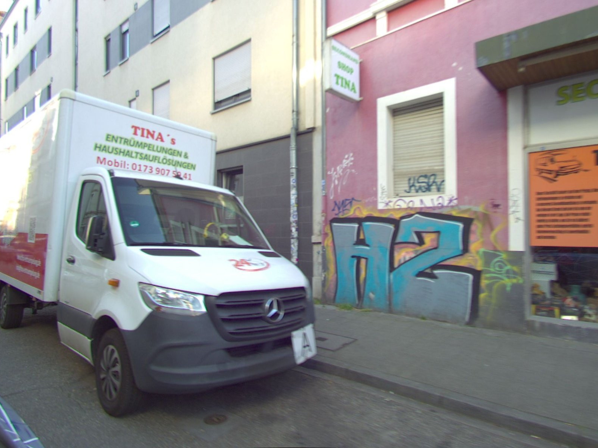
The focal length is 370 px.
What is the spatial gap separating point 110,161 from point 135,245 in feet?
6.09

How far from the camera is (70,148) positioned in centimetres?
423

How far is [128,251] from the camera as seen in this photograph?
10.3 ft

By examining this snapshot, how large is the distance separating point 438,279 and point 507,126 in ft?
7.40

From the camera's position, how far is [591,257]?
6161 mm

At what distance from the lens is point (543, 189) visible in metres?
4.76

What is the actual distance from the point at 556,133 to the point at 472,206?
130 cm

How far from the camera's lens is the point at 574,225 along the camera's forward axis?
4538mm

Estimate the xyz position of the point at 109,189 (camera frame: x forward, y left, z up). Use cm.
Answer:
(358, 183, 33)

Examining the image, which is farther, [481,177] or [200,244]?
[481,177]

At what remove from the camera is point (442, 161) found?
19.0ft

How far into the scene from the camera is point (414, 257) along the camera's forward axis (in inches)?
228

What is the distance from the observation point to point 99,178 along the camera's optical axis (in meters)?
3.79

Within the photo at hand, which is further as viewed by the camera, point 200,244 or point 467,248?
point 467,248

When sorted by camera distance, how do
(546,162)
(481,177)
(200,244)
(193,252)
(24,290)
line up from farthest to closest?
1. (24,290)
2. (481,177)
3. (546,162)
4. (200,244)
5. (193,252)

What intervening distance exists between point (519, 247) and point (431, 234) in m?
1.17

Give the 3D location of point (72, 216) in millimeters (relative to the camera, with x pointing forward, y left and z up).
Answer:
(4076, 2493, 80)

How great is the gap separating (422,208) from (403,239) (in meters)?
0.57

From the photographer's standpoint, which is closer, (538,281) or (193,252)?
(193,252)

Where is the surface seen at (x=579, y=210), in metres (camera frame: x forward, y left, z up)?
(4.54, -3.39, 0.15)

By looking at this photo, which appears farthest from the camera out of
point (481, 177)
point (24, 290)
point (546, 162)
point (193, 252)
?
point (24, 290)

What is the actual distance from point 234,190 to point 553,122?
414 cm

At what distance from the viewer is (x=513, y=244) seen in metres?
4.93
